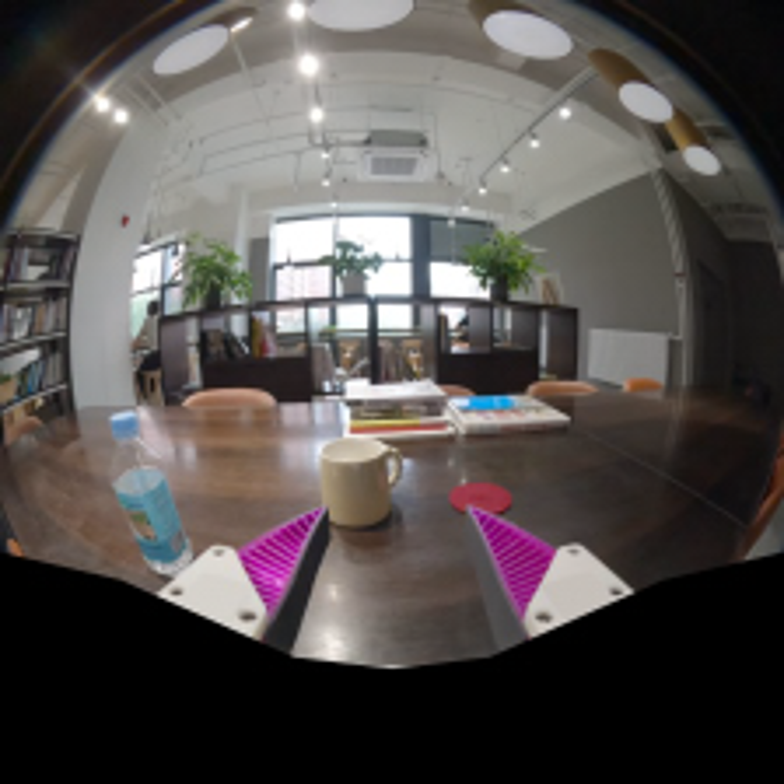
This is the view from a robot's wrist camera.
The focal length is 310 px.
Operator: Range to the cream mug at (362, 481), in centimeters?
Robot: The cream mug at (362, 481) sits about 33.5 centimeters away.
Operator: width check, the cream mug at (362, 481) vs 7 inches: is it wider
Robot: No.
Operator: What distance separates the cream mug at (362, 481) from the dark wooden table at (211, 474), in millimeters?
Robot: Estimated: 314 millimeters.
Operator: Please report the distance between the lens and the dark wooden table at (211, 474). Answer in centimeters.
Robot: Roughly 45.8 centimeters from the viewpoint.
